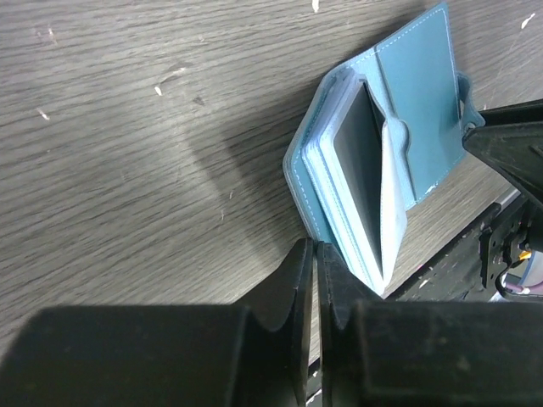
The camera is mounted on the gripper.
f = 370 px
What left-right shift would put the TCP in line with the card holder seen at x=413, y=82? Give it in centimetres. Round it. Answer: right: 5
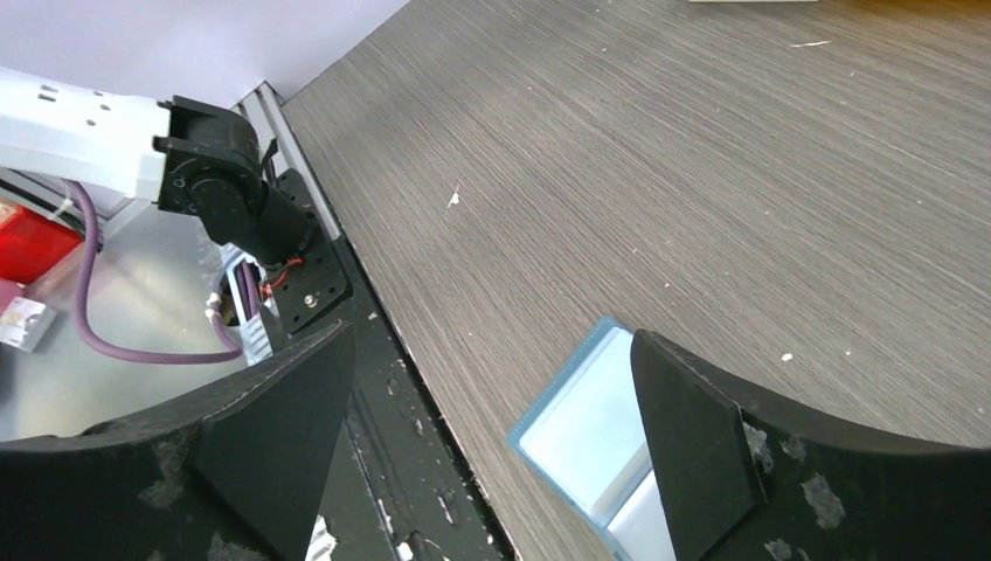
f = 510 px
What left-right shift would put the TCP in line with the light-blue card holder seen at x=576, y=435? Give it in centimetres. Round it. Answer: right: 5
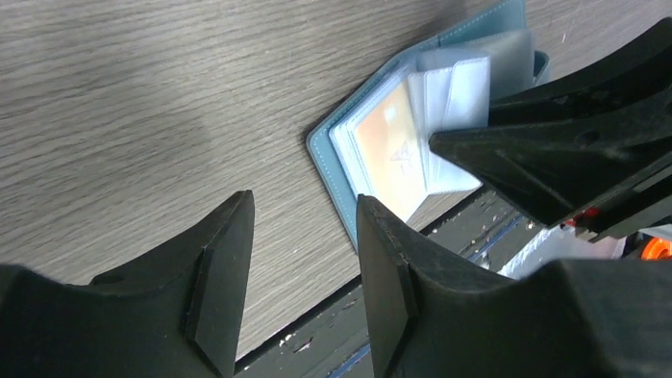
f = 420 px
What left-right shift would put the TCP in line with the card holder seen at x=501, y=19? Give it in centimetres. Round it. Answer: right: 11
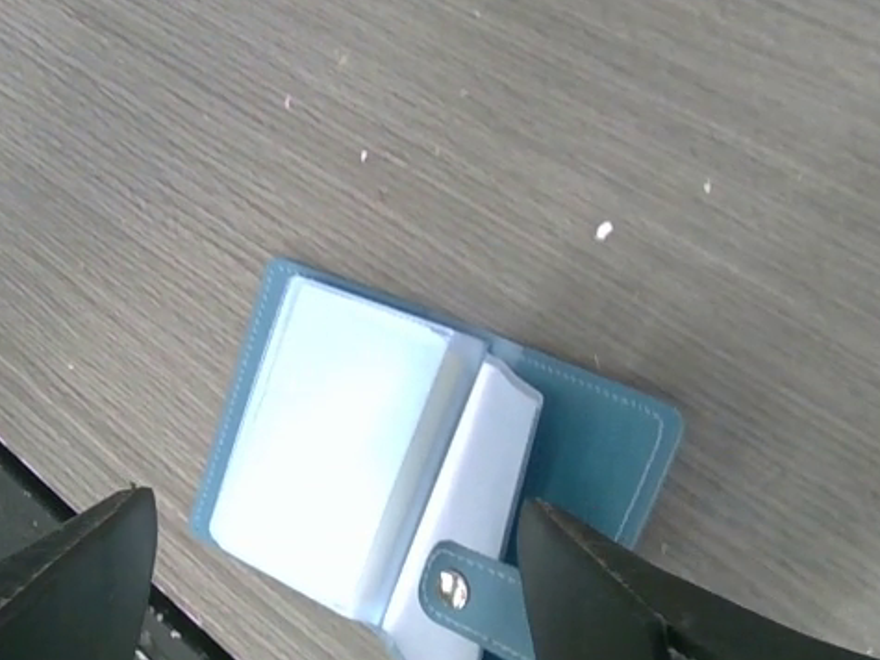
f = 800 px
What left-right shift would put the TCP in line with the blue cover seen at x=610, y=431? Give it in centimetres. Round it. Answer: right: 8
